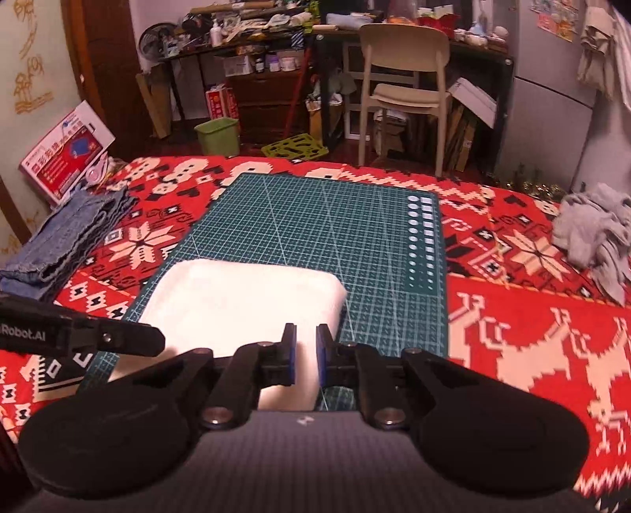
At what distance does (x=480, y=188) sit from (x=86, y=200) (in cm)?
64.4

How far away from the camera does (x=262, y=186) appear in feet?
1.365

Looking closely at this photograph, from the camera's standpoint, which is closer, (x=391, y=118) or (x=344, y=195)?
(x=344, y=195)

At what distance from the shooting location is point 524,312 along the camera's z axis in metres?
0.224

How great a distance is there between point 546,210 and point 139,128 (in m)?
2.712

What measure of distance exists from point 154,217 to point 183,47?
1937 mm

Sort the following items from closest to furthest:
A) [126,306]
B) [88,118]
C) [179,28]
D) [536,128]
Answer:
[126,306] → [536,128] → [88,118] → [179,28]

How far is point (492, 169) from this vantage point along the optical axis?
1254mm

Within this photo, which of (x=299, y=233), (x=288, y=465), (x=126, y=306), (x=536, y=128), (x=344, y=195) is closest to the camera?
(x=288, y=465)

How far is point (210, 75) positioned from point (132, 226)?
2127 millimetres

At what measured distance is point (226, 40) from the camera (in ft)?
4.527

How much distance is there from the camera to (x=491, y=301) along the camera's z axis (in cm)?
24.0

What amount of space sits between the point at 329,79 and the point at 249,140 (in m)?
0.687

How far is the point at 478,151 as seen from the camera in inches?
55.05

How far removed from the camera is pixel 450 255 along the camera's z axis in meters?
0.290

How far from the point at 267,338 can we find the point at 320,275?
65 mm

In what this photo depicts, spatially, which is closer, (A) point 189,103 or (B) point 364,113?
(B) point 364,113

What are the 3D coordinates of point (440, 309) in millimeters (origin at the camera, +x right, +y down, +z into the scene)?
(123, 45, 240)

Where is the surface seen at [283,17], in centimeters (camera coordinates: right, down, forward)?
(-11.3, -136.9, 124.7)

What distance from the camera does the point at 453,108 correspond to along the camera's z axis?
119.8 centimetres

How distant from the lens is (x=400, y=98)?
1030 millimetres

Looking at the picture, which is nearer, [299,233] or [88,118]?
[299,233]

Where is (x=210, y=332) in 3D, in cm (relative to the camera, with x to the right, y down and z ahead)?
(-6.5, 5.0, 19.1)
